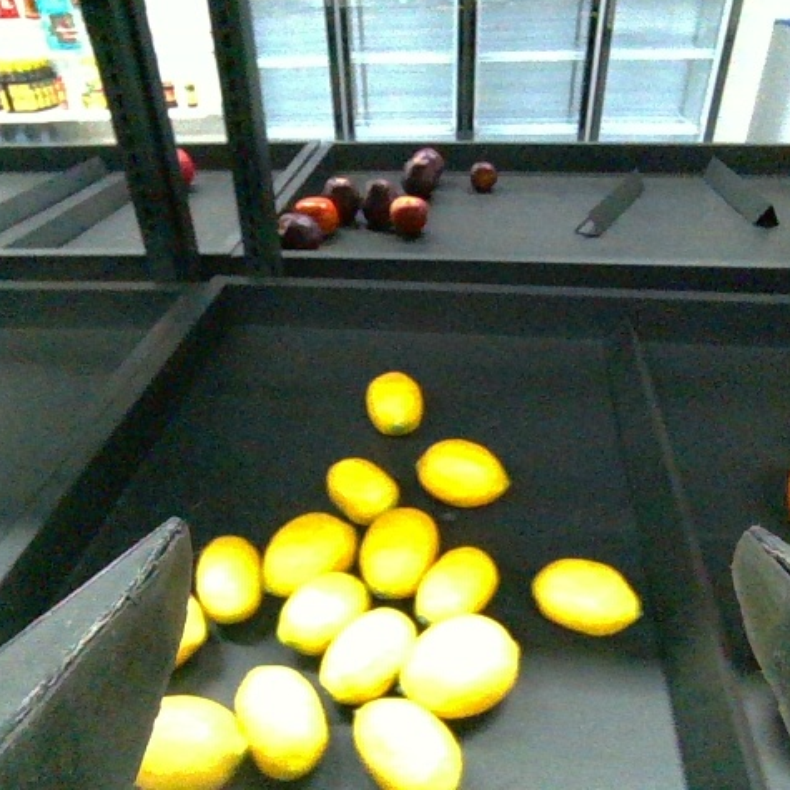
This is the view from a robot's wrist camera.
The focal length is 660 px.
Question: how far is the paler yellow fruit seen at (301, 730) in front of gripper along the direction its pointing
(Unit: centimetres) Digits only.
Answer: 18.2

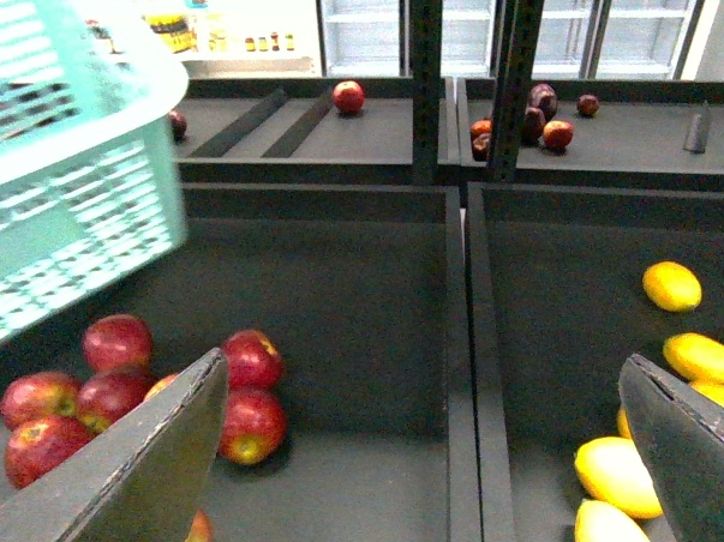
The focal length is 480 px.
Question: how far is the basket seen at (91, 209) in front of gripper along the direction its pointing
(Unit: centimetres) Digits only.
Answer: 25.4

